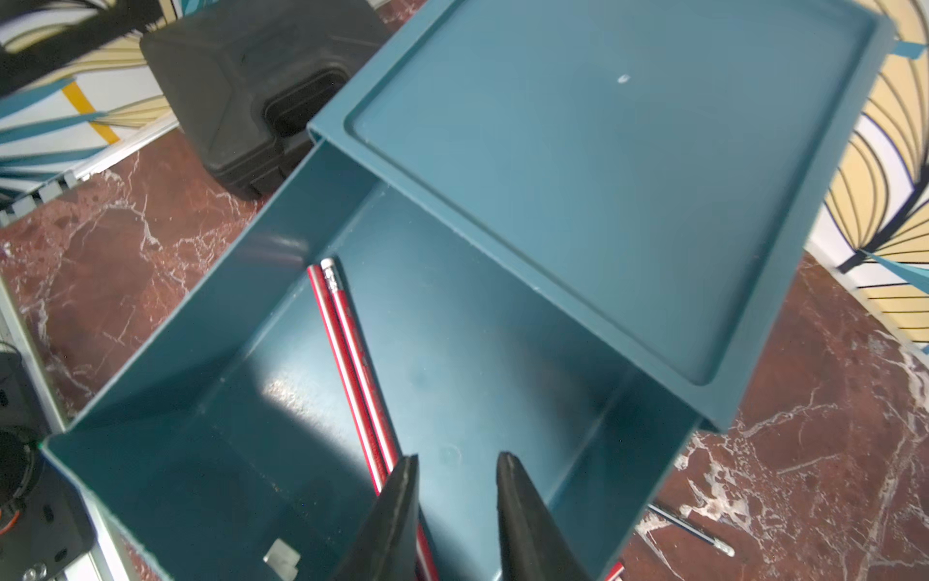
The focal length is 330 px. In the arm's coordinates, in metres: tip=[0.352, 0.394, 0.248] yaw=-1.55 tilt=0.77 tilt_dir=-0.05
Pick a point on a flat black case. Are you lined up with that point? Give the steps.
Flat black case: pixel (251, 74)
Where the gripper would land if lowered straight down: (447, 437)
Offset right in the picture ≈ -0.199 m
Offset up in the picture ≈ 0.307 m
Picture right, in the arm's axes = (cos(yaw), sin(yaw)) = (cos(-1.55), sin(-1.55)) = (0.021, -1.000)
Picture up, in the arm's axes = (-sin(yaw), cos(yaw)) = (1.000, 0.021)
Move = offset right × picture right + offset up × picture up = -0.199 × (0.021, -1.000) + 0.307 × (1.000, 0.021) = (0.303, 0.205) m
Target = tip + move = (0.352, 0.394) + (0.303, 0.205) = (0.655, 0.599) m
Length of the move = √(0.303² + 0.205²) = 0.366 m
Lined up (within 0.02 m)? 0.366 ≥ 0.02, so no
